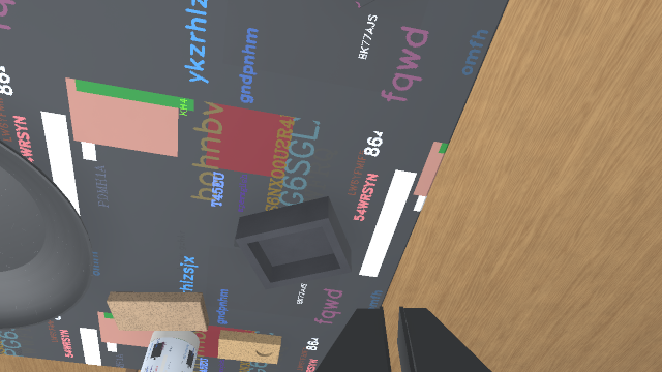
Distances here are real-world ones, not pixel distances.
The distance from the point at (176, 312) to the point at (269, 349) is 11.8cm.
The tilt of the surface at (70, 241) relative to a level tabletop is 25 degrees.
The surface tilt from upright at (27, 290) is 66 degrees.
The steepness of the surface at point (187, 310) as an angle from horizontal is 0 degrees.
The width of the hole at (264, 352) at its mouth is 1.9cm.
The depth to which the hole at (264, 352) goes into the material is 0.3cm.
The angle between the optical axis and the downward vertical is 39 degrees.
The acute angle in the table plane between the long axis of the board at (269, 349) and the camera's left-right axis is 10 degrees.
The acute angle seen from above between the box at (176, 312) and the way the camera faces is 90 degrees.
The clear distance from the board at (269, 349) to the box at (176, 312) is 1.9cm.
